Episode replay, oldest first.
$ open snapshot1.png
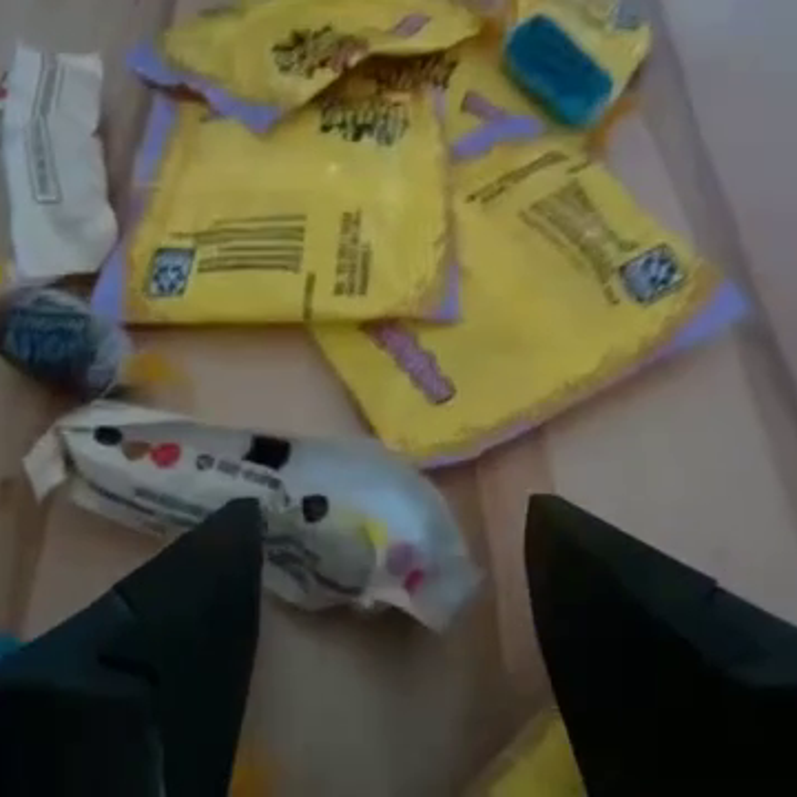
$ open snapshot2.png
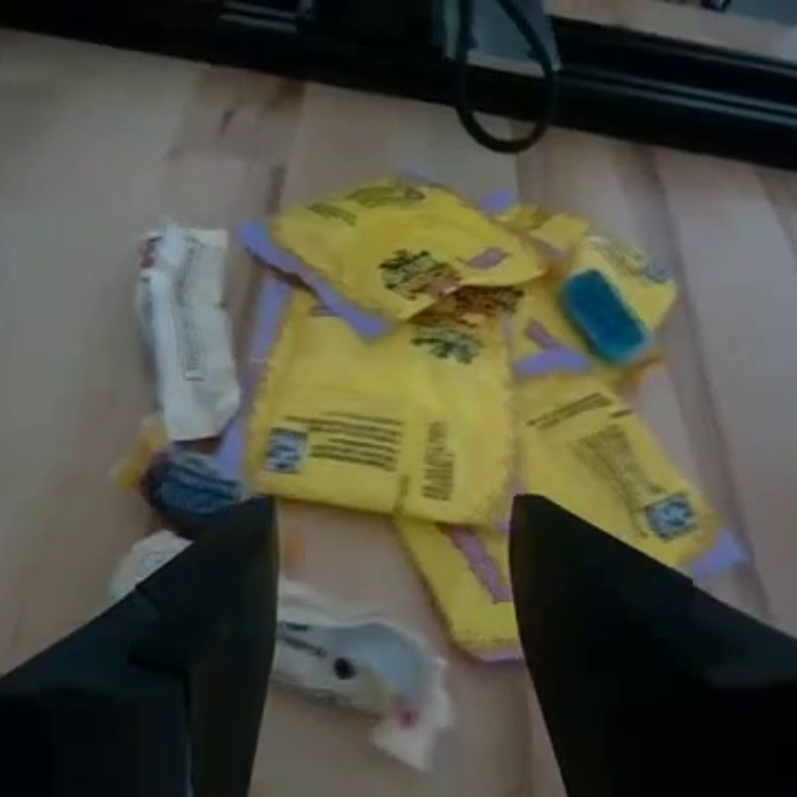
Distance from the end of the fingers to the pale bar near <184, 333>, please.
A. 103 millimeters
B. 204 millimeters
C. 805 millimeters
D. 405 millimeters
A. 103 millimeters

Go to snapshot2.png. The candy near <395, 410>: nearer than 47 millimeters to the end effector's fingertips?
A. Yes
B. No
B. No

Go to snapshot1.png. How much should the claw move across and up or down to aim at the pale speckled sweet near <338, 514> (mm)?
left 6 millimeters, up 2 millimeters

